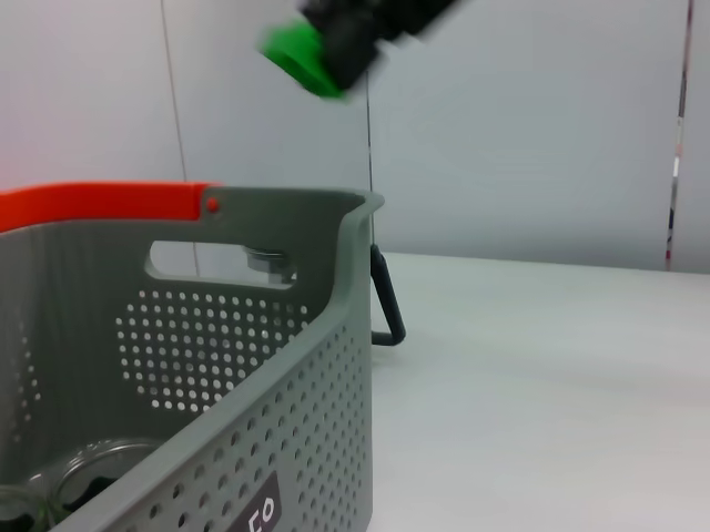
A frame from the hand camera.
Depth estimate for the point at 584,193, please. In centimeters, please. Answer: 86.7
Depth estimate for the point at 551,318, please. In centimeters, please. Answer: 68.8
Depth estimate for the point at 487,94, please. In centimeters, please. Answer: 86.9
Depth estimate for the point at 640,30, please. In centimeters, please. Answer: 79.3
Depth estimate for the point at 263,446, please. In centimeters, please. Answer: 24.6
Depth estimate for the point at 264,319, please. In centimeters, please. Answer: 43.0
